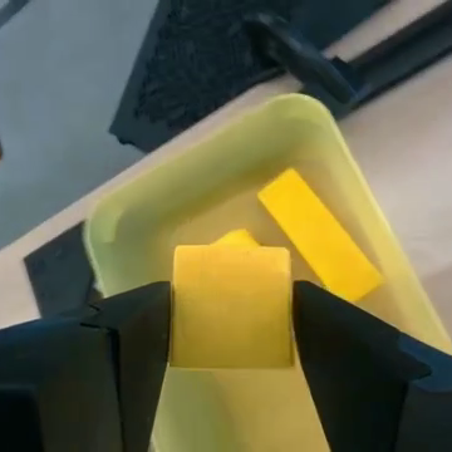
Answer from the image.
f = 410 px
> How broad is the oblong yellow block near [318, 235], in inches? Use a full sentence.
The oblong yellow block near [318, 235] measures 1.0 in across.
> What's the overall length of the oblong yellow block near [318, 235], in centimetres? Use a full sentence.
The true length of the oblong yellow block near [318, 235], not its pixel size, is 7.5 cm.
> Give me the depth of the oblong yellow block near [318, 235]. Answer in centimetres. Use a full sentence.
The camera is separated from the oblong yellow block near [318, 235] by 21.1 cm.
